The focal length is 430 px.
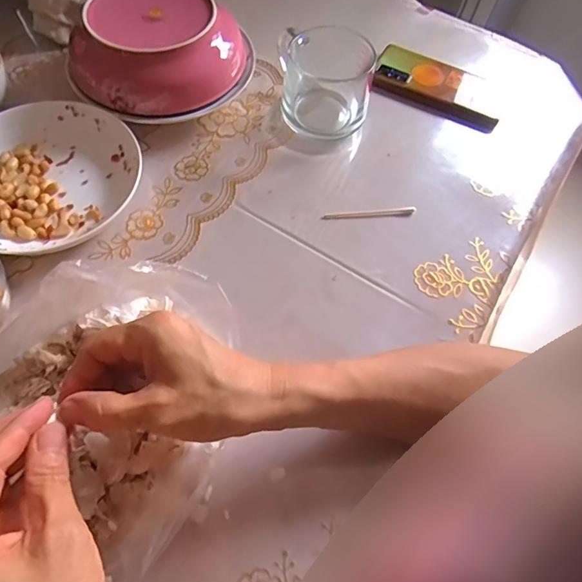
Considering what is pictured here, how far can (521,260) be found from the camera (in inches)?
16.92

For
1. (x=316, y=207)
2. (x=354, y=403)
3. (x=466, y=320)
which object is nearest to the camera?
(x=354, y=403)

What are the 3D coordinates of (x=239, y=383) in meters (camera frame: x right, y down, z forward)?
(-0.028, 0.051, 0.239)

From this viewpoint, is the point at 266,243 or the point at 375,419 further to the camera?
the point at 266,243

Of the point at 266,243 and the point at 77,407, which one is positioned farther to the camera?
the point at 266,243

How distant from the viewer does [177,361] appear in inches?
9.24

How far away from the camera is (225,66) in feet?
1.550

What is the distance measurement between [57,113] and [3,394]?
28.5cm

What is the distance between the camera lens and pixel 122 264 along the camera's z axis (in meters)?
0.393

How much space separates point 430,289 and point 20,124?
1.427 feet

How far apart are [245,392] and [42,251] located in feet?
0.849

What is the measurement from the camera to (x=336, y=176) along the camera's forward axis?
1.502 feet

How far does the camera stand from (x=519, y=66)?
0.592m

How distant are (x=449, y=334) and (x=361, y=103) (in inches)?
10.40

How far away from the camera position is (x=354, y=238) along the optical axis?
0.420 m

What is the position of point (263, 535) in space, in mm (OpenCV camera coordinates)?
(-19, 170, 304)

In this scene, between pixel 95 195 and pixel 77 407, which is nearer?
pixel 77 407

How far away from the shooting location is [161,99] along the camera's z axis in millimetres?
441

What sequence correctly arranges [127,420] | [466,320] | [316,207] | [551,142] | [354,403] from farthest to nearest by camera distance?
[551,142] > [316,207] > [466,320] > [354,403] > [127,420]

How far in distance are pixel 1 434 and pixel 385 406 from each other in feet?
0.689

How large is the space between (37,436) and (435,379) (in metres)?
0.235

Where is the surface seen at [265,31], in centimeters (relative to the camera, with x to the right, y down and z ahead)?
(-3.6, -36.6, 60.7)

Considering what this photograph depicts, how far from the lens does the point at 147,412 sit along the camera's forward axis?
0.229 meters
